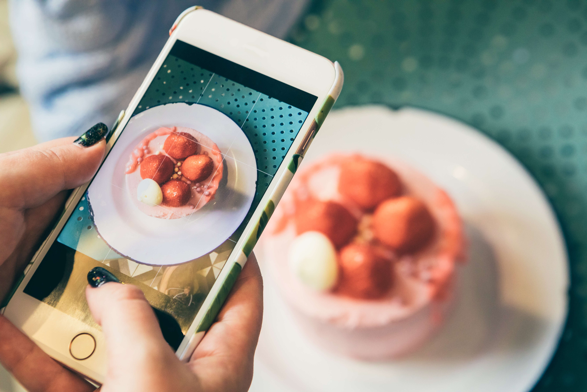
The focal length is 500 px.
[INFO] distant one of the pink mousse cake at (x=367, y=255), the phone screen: the pink mousse cake
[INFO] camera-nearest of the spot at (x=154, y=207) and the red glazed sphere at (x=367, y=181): the spot at (x=154, y=207)
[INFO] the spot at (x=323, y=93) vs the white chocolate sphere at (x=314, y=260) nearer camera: the spot at (x=323, y=93)
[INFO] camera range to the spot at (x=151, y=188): 17.6 cm
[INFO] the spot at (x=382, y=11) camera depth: 30.3 cm
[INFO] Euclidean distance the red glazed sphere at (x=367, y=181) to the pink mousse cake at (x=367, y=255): 3.5 cm
